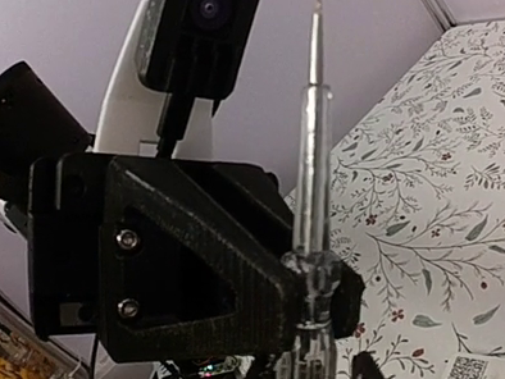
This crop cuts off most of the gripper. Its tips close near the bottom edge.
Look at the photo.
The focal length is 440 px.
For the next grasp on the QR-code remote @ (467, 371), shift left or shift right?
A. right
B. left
A
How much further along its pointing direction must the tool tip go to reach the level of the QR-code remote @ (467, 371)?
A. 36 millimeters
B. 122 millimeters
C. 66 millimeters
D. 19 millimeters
B
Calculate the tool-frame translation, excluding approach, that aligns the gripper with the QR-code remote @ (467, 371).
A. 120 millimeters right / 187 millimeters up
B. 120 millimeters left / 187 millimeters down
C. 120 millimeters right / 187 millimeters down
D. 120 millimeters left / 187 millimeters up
C
